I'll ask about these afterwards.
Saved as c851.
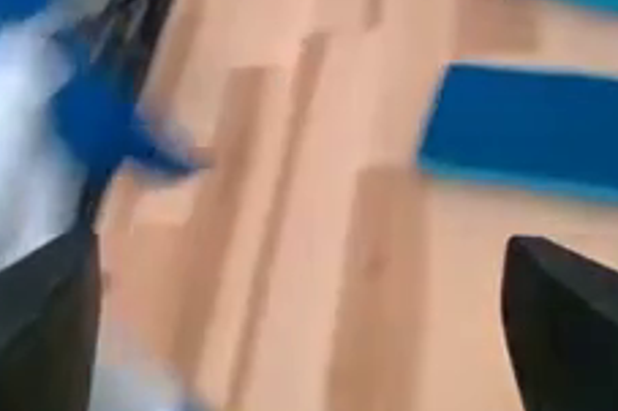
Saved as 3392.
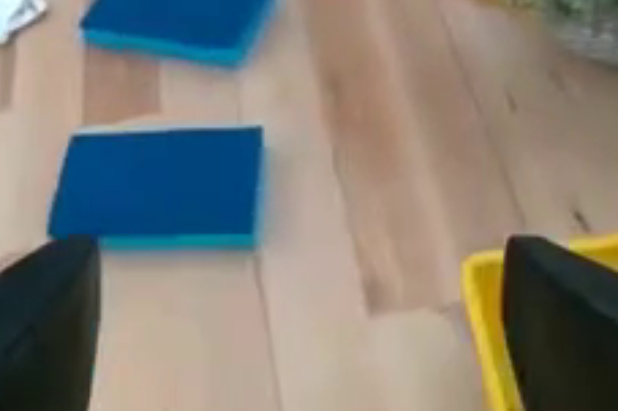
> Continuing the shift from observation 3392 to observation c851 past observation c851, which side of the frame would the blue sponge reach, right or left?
right
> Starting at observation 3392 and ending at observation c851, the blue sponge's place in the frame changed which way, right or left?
right
